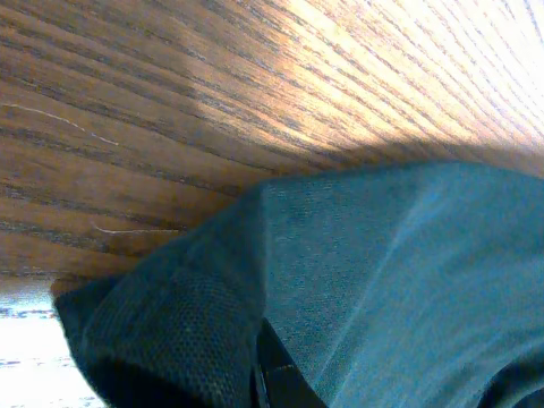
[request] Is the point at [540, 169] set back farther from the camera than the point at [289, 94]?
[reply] yes
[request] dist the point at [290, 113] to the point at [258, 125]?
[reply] 1.2 cm
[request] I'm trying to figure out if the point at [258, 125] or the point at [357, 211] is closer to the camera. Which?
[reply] the point at [258, 125]
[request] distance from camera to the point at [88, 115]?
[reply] 7.8 cm
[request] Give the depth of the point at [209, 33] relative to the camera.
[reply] 9.0 cm
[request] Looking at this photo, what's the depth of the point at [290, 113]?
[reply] 11.4 cm
